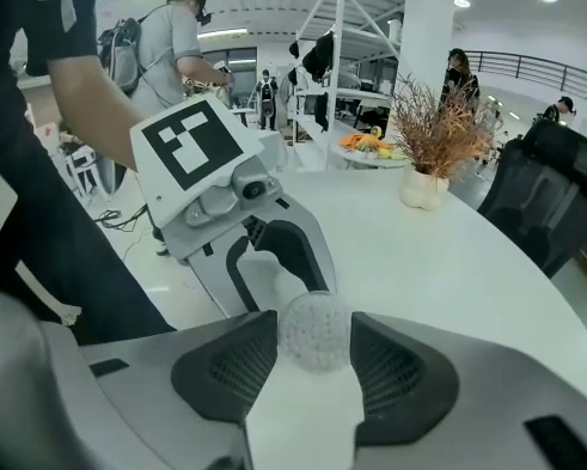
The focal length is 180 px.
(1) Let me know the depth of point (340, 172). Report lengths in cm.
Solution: Around 48.9 centimetres
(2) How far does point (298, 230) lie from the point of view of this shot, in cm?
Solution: Around 16.3 centimetres
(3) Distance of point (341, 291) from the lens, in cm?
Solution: Around 22.9 centimetres
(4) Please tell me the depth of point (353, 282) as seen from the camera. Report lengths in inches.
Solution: Around 9.3 inches
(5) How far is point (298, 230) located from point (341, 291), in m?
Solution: Around 0.118 metres
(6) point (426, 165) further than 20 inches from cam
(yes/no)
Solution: No
